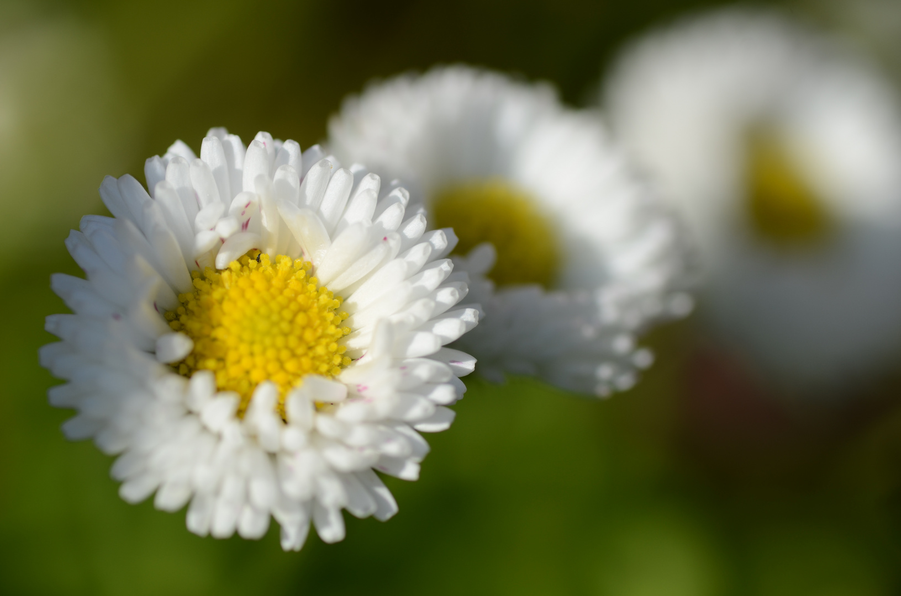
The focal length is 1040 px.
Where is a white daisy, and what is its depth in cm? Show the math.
Location: (261, 338)
Opposite edges: (55, 276), (451, 403)
Apparent size = sqrt((451 - 55)^2 + (403 - 276)^2) = 416 px
Real size: about 2.4 cm
Distance from the camera = focal length * real size / apparent size = 1040 * 2.4 / 416 = 6.0 cm
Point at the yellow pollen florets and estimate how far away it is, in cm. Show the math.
Location: (261, 325)
Opposite edges: (166, 318), (349, 330)
Apparent size = sqrt((349 - 166)^2 + (330 - 318)^2) = 183 px
Real size: about 1.1 cm
Distance from the camera = focal length * real size / apparent size = 1040 * 1.1 / 183 = 6.3 cm
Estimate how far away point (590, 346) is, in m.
0.078
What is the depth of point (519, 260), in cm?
8.9
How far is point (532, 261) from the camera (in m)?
0.089
